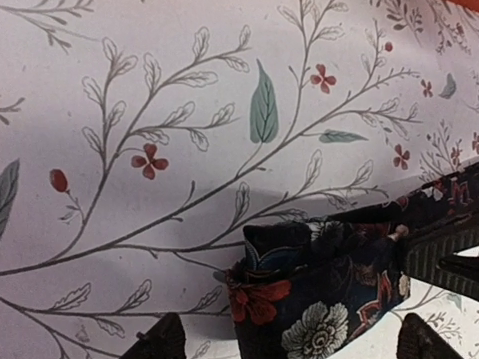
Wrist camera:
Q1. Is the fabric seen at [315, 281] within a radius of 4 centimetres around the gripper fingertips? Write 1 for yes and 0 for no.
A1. 1

